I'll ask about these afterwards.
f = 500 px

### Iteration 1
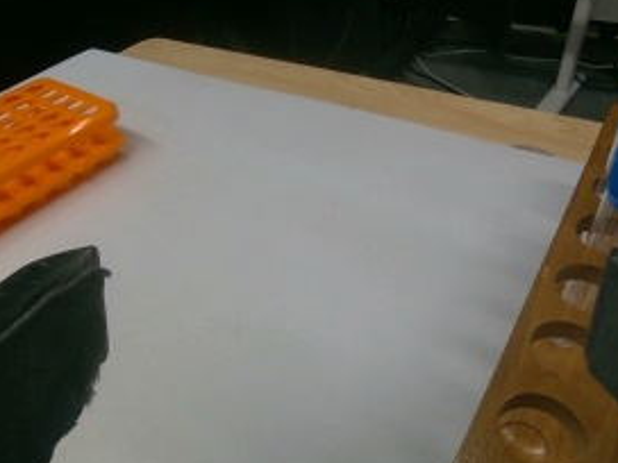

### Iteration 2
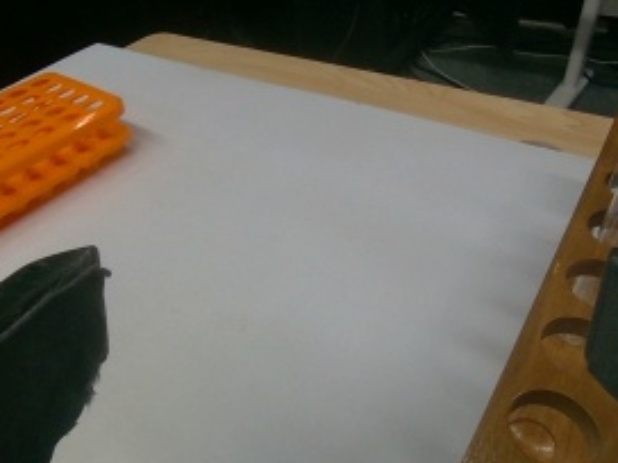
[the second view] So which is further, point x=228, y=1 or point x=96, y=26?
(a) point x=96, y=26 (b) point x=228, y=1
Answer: (b)

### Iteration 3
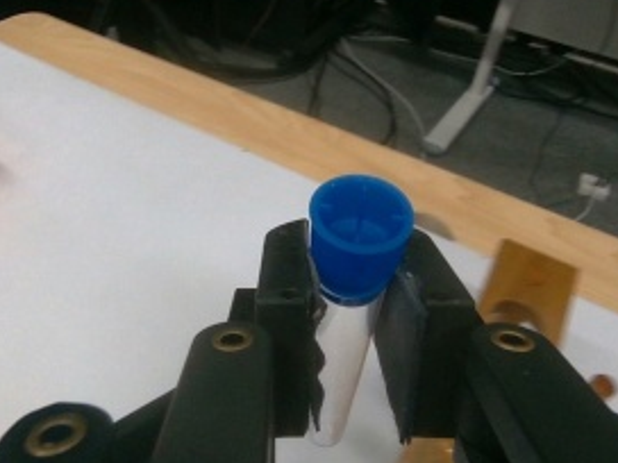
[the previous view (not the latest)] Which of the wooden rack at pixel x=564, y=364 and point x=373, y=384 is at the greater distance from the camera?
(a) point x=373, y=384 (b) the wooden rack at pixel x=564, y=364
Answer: (a)
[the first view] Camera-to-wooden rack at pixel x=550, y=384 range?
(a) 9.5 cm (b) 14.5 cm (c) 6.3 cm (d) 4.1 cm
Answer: (b)
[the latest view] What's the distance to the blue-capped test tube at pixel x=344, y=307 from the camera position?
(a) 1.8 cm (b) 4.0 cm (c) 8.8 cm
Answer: (c)
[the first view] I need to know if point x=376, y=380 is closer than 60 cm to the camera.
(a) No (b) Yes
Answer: (b)
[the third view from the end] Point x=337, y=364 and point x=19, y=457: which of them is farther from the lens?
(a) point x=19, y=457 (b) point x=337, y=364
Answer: (b)
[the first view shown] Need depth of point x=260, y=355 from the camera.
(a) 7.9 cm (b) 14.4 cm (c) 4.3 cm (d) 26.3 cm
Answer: (d)
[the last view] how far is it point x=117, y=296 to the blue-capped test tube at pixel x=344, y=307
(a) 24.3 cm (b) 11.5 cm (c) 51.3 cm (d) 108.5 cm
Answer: (a)
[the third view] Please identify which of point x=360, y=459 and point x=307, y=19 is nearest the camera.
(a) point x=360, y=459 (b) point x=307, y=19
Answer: (a)
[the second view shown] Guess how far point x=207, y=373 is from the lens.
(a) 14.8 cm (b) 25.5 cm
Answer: (b)
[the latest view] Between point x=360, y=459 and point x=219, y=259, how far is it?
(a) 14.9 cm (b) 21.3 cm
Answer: (a)
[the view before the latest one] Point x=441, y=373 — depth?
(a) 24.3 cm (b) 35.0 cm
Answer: (a)
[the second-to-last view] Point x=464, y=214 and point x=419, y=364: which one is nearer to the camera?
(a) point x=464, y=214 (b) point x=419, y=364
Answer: (b)
